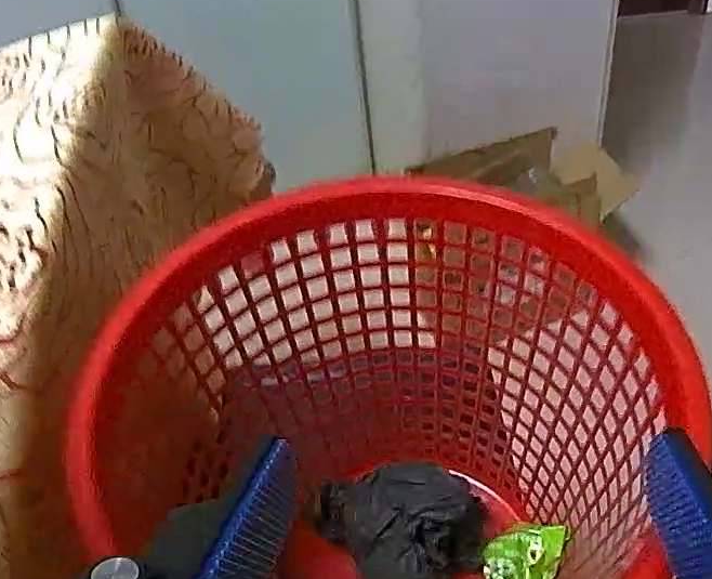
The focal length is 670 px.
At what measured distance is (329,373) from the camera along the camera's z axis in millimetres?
319

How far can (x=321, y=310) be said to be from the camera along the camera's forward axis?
31.5cm

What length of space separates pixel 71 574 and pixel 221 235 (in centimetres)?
14.0

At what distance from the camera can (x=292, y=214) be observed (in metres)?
0.273

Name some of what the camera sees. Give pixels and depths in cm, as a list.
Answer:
- green wrapper [522,570]: 29.2 cm
- black bag [408,527]: 30.9 cm
- red basket [392,316]: 30.5 cm

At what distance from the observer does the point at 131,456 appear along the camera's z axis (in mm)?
222

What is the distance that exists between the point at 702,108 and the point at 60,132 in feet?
5.228

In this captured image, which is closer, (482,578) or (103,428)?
(103,428)

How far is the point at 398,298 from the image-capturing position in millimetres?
312

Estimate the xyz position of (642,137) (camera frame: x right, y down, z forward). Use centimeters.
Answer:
(65.3, -35.4, 141.1)

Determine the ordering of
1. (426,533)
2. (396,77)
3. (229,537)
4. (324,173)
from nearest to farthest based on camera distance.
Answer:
1. (229,537)
2. (426,533)
3. (396,77)
4. (324,173)

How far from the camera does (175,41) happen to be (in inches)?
39.53

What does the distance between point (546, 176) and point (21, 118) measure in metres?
0.795

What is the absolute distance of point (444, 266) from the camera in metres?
0.279

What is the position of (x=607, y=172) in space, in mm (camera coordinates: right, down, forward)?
(368, -174, 925)

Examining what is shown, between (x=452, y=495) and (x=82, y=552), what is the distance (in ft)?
0.595

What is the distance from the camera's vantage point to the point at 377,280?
30.6cm

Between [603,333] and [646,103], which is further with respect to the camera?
[646,103]
